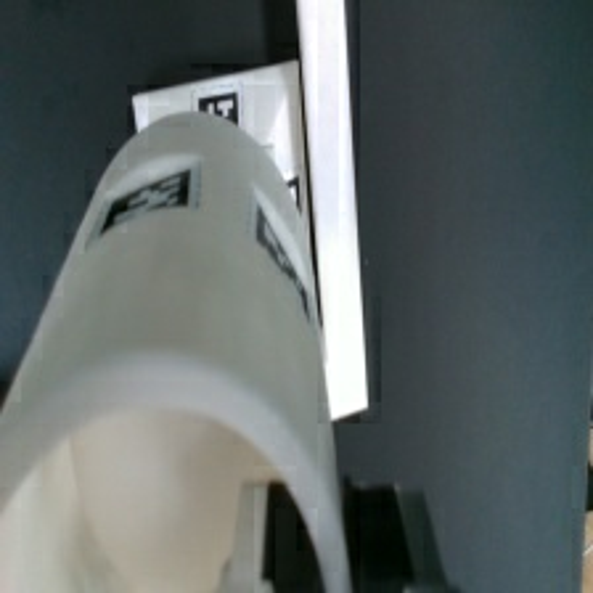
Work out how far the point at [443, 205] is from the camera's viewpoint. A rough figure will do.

24 cm

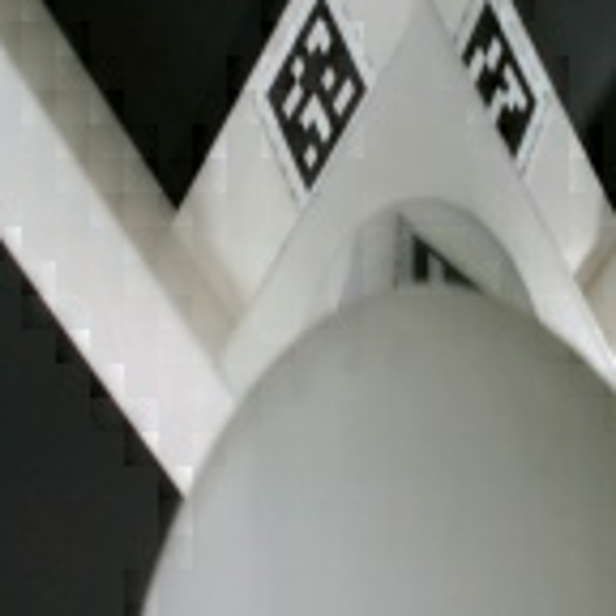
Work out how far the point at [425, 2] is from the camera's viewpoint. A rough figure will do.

12 cm

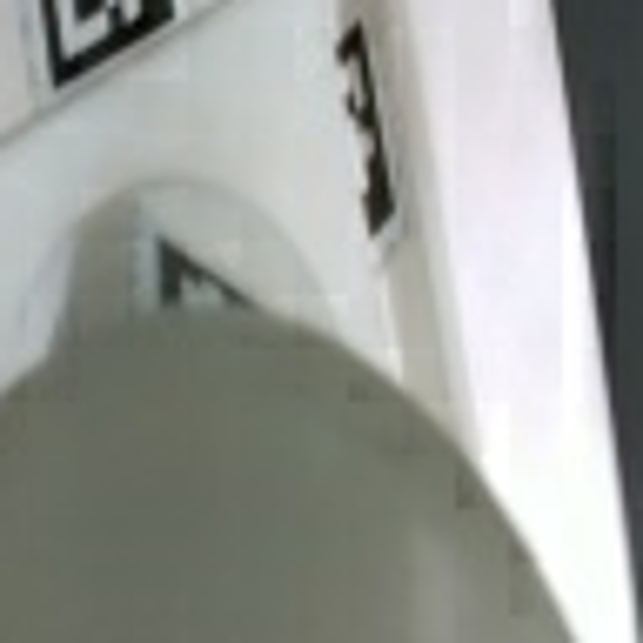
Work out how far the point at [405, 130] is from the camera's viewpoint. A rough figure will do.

18 cm

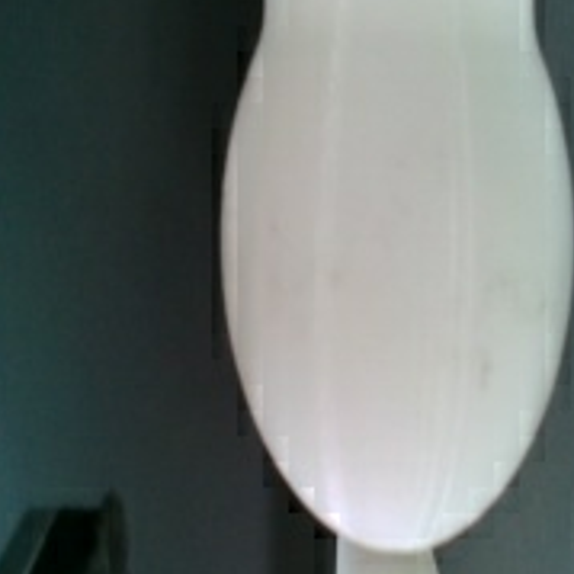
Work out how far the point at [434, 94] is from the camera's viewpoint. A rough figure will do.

7 cm

